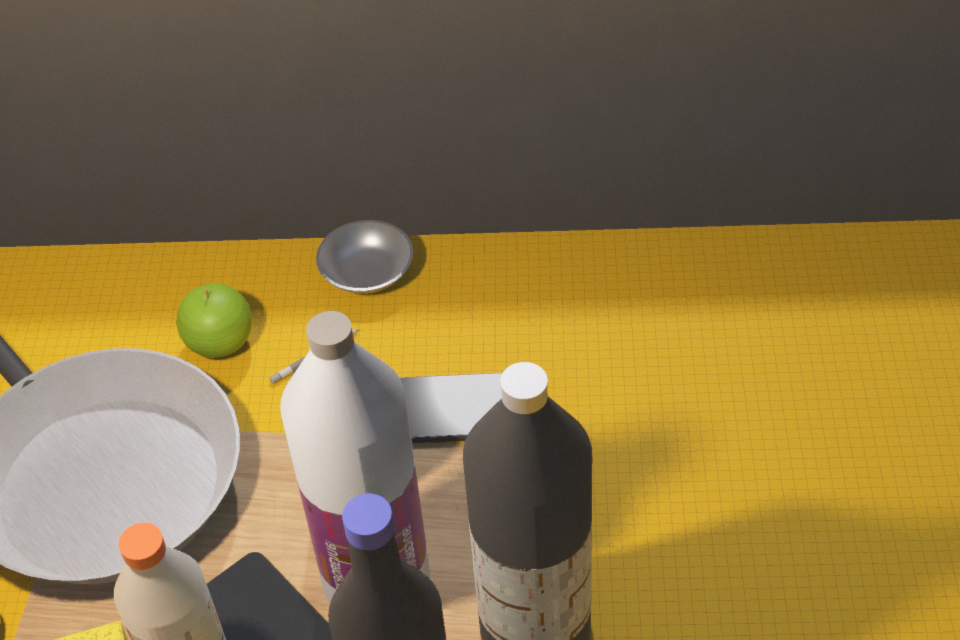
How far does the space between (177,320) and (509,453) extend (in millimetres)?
495

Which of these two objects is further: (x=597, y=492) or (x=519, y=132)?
(x=519, y=132)

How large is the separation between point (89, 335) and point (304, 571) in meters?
0.346

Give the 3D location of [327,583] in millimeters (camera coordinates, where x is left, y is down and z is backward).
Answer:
(120, 207, -1209)

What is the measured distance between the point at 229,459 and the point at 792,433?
48.3 cm

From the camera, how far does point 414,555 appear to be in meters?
1.188

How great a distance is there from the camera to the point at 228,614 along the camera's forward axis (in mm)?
1229

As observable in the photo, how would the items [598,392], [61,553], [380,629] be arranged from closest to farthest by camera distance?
[380,629] < [61,553] < [598,392]

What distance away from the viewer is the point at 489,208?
1785 mm

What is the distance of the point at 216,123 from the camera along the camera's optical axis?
5.546 ft

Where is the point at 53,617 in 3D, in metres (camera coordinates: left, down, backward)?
(0.345, 0.241, -1.245)

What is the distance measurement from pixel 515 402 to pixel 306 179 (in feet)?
2.733

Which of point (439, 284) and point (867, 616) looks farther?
point (439, 284)

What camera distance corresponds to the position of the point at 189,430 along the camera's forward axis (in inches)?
53.51

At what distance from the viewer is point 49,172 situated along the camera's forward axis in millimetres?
1748

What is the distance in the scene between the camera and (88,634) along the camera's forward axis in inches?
46.79

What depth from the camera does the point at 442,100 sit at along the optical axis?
166.2cm
